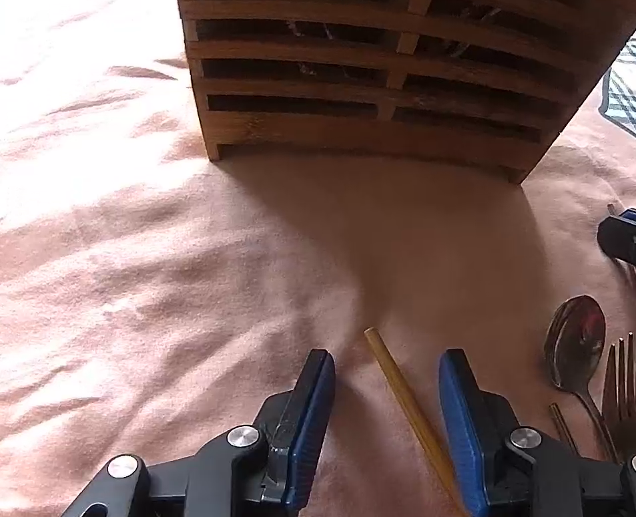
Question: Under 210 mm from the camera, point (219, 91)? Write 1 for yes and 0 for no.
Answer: 1

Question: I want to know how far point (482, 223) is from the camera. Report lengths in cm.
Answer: 15.6

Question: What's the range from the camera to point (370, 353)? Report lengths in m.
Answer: 0.129

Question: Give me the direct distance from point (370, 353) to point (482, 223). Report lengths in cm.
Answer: 7.2

